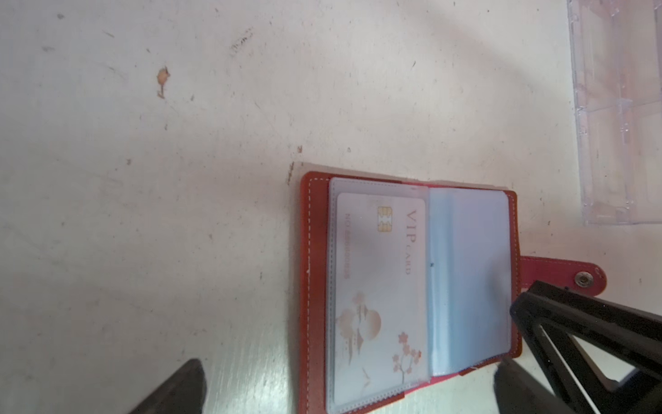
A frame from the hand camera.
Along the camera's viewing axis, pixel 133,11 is eleven centimetres out.
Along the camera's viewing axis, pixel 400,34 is seventeen centimetres out.
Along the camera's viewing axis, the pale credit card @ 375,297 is fourteen centimetres out.
